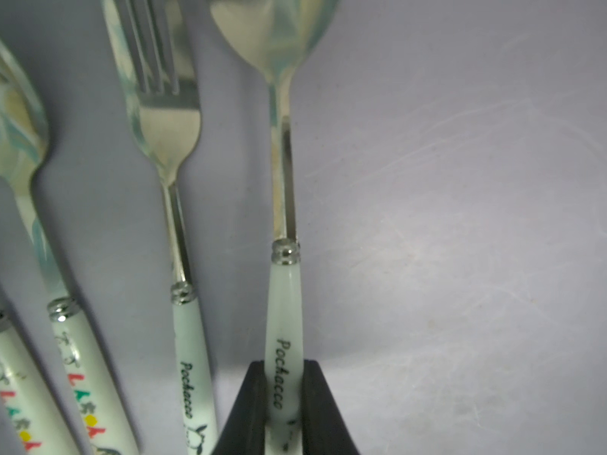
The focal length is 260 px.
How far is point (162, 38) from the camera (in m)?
0.076
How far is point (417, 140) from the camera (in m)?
0.086
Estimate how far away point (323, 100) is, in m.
0.082
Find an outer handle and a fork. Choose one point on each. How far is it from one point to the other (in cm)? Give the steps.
Outer handle: pixel (190, 346), depth ≈ 9.8 cm
Fork: pixel (160, 93), depth ≈ 8.0 cm
Difference in the image plane ≈ 8.2 cm
Depth difference = 9.8 - 8.0 = 1.8 cm
Total distance = √(difference in the image plane² + depth difference²) = √(8.2² + 1.8²) = 8.4 cm
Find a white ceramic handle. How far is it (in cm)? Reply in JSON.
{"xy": [89, 376], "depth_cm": 9.9}
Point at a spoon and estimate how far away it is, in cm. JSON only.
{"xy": [11, 127], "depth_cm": 7.6}
